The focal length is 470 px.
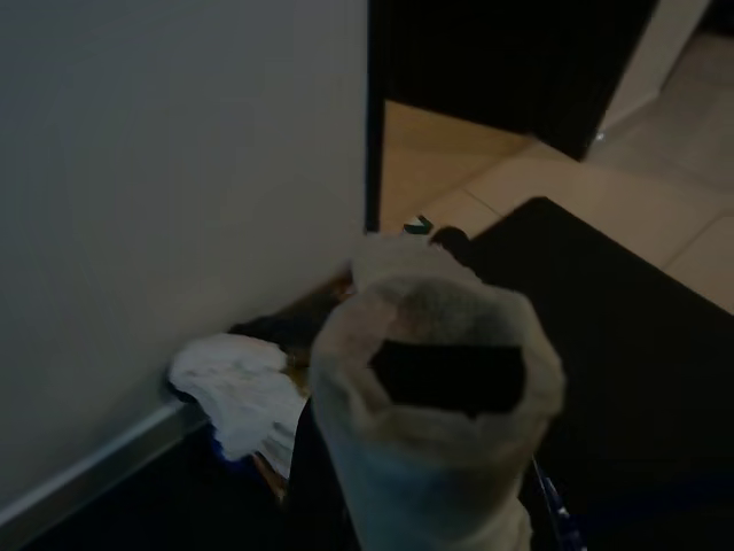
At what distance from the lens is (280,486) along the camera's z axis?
23.19 inches

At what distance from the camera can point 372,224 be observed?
2.560ft

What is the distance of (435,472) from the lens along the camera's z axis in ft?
0.24

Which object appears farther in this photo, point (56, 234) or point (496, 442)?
point (56, 234)

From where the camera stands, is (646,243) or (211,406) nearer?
(211,406)

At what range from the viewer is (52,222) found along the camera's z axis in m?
0.41

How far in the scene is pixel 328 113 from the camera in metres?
0.55

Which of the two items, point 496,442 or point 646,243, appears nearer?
point 496,442

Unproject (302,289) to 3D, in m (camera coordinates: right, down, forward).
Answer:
(-0.104, 0.032, 0.759)

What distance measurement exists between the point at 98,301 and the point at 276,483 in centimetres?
30.6

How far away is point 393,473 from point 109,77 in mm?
403

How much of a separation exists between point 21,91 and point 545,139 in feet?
4.41

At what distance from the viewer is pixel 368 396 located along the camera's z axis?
0.08m

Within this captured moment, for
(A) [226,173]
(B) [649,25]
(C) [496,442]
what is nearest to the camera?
(C) [496,442]

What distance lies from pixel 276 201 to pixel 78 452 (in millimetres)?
442

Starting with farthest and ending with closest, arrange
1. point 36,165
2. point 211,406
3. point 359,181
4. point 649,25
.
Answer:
point 649,25 → point 359,181 → point 211,406 → point 36,165

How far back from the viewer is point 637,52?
43.44 inches

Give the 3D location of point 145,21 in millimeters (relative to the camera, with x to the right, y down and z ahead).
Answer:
(-170, -191, 359)

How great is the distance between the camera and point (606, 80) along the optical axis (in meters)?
1.16

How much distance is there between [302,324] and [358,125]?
0.29 m

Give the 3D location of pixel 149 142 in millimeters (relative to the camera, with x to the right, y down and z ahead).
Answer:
(-197, -116, 427)

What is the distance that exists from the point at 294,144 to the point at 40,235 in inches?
10.64

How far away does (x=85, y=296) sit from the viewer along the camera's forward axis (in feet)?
1.59
